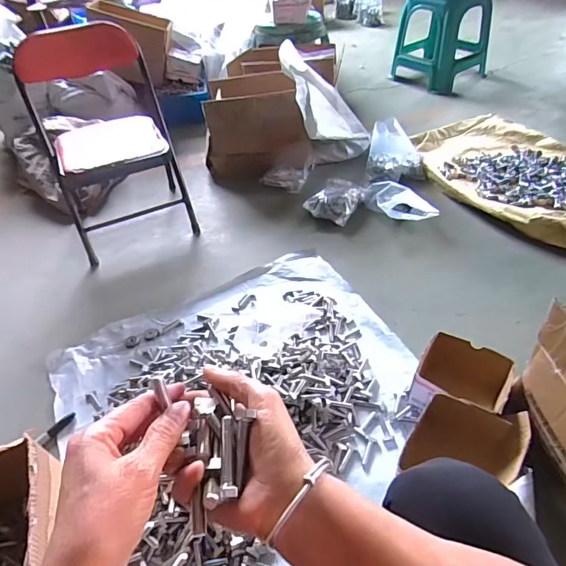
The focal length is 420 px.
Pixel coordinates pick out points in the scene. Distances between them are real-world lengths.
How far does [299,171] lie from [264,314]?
26.22 inches

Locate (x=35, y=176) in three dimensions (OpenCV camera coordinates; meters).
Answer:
(-0.855, -0.367, 1.470)

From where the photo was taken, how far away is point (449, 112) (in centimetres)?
185.2

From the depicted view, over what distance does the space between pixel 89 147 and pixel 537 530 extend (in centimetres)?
125.9

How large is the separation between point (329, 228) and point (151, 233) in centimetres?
54.9

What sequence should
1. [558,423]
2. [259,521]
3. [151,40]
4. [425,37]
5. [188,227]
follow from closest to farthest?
[259,521], [558,423], [188,227], [151,40], [425,37]

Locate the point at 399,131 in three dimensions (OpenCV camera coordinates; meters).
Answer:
(0.353, -0.461, 1.292)

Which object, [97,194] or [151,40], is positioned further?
[151,40]

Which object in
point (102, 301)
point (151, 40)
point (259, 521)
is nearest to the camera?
point (259, 521)

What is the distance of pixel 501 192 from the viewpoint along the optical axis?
4.162 feet

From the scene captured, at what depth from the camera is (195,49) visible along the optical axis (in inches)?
73.70

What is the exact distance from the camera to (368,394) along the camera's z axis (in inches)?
32.48

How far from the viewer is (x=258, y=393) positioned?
0.991 ft

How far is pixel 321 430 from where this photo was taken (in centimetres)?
77.0

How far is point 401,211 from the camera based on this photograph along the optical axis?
123.8cm

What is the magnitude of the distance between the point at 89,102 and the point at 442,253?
4.788ft

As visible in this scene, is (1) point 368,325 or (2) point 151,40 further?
(2) point 151,40

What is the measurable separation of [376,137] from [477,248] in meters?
0.466

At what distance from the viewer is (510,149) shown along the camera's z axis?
56.43 inches

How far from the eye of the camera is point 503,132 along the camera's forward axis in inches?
59.74

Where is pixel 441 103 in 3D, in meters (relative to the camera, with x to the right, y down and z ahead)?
(0.695, -0.786, 1.861)

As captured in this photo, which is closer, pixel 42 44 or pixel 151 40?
pixel 42 44

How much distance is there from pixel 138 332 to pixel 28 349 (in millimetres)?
267
